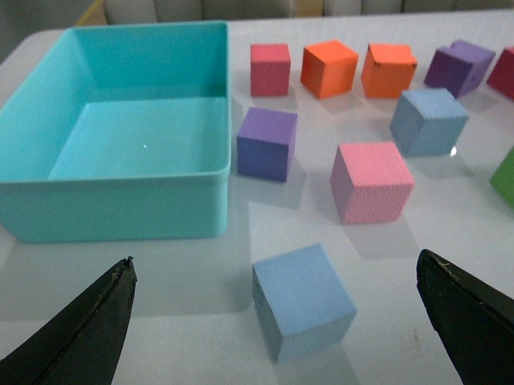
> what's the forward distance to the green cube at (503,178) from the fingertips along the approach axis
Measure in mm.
About 256 mm
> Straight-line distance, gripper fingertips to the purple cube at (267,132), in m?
About 0.286 m
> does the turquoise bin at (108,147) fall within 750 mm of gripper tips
Yes
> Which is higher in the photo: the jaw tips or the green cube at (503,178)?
The green cube at (503,178)
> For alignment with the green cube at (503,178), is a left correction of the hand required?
No
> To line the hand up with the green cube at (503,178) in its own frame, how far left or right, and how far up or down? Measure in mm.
290 mm to the right; 120 mm down
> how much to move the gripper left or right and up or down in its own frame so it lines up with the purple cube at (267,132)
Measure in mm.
26 mm to the right; 74 mm down
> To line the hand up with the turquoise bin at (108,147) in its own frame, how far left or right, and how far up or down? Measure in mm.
178 mm to the left; 124 mm down
